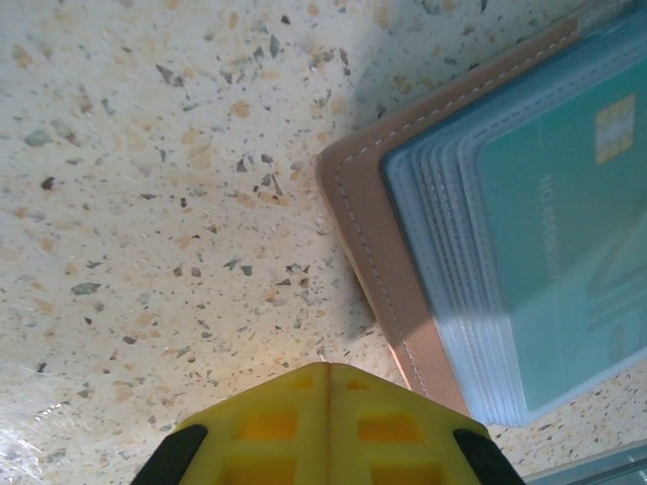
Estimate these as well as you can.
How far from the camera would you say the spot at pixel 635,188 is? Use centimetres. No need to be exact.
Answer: It's 8 cm away.
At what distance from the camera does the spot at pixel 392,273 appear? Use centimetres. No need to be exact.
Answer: The depth is 8 cm.
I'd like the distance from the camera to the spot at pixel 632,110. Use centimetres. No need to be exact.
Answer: The depth is 7 cm.
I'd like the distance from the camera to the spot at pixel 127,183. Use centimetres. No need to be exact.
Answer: The camera is 7 cm from the spot at pixel 127,183.
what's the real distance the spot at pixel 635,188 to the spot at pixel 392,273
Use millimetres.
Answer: It comes to 49 mm.
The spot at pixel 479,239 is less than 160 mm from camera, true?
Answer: Yes
